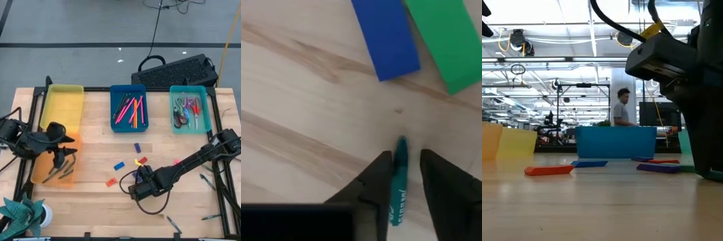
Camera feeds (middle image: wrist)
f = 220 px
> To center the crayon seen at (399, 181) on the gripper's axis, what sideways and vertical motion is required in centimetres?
0.4 cm to the left and 0.5 cm down should do it.
